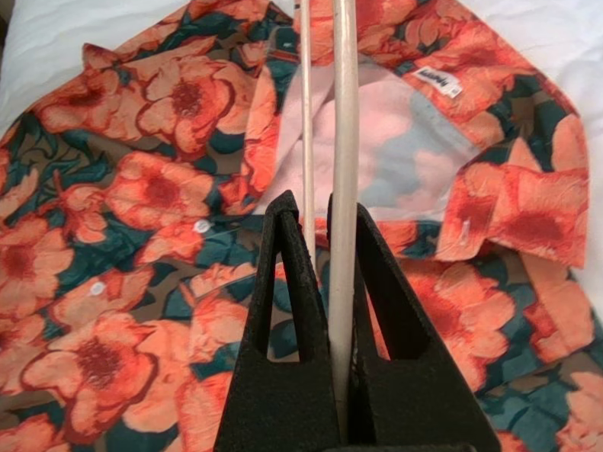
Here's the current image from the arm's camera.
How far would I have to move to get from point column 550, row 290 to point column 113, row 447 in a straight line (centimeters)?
Approximately 30.4cm.

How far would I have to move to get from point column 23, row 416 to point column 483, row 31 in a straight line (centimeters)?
Approximately 46.8cm.

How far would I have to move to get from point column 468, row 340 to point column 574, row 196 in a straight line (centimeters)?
Approximately 11.4cm.

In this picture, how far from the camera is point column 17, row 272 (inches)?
I'd say 16.0in.

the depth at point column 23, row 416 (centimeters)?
It's 34.7cm away.

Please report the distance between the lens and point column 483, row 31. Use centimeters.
About 40.5cm.

